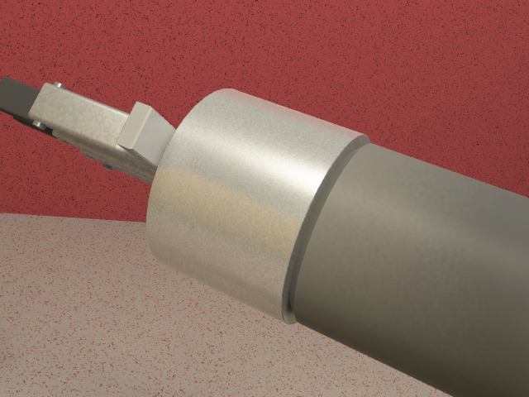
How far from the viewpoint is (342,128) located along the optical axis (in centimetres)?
19.9

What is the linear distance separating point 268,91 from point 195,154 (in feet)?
8.272

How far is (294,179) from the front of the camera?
179 mm

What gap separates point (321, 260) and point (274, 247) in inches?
0.56

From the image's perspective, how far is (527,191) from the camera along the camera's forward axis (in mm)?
3361

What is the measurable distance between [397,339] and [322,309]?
0.074 feet

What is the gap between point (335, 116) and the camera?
2.819 m

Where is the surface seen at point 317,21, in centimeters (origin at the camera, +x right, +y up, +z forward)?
(21.9, 72.6, 259.1)

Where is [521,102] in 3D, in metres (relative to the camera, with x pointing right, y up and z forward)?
(1.253, 0.466, 3.076)

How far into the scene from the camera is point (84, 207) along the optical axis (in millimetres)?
2681

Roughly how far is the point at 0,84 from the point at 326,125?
133mm

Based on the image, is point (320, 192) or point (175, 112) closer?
point (320, 192)

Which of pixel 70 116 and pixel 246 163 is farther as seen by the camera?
pixel 70 116

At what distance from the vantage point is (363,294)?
172 millimetres

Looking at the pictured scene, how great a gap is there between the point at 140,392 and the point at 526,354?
184.9cm

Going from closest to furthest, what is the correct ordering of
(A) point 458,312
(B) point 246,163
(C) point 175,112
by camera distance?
(A) point 458,312 → (B) point 246,163 → (C) point 175,112

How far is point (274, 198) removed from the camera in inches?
7.05

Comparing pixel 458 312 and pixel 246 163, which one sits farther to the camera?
pixel 246 163

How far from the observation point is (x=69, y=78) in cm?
241.5

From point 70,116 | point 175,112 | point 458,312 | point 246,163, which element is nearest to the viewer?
point 458,312

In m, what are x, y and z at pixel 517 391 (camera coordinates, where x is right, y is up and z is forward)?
(0.064, -0.049, 0.160)

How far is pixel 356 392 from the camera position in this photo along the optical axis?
210.0 centimetres
